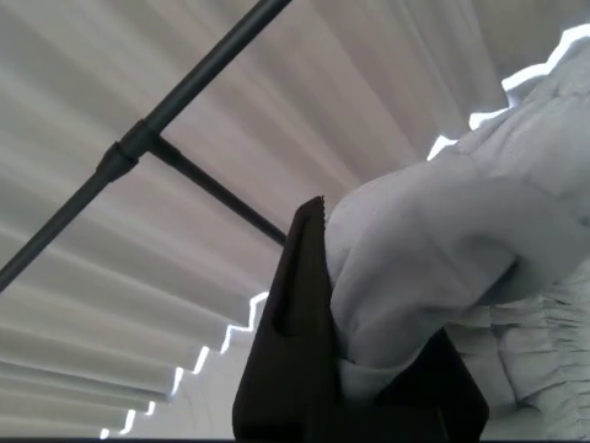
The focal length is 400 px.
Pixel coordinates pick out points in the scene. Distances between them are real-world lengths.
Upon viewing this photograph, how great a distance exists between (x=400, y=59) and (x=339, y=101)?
236mm

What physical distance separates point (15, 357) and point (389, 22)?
5.625ft

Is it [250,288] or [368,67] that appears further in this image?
[250,288]

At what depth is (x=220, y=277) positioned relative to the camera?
161.9cm

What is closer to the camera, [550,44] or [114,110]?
[114,110]

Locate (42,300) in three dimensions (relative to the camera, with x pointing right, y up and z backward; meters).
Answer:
(-0.848, -0.267, -1.343)

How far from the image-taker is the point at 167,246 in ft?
4.68

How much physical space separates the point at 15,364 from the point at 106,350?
30.3 centimetres

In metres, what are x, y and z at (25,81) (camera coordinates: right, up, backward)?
(-0.660, 0.342, -0.978)

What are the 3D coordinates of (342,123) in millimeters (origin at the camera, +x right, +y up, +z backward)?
(166, 338, -1376)

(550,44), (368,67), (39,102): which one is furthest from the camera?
(550,44)

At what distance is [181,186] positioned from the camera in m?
1.27

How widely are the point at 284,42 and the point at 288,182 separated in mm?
484

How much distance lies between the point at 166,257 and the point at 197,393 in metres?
0.70

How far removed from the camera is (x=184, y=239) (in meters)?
1.43

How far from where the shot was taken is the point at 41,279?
1289 mm

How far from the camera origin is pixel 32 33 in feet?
3.05

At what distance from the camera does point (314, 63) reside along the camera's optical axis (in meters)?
1.21

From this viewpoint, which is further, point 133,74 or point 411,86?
point 411,86

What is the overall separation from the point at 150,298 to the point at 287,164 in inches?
28.64

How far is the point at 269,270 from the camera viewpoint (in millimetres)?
1672

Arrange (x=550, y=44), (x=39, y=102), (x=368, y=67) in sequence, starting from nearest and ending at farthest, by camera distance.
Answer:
(x=39, y=102)
(x=368, y=67)
(x=550, y=44)

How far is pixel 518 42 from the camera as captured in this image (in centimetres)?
141.9
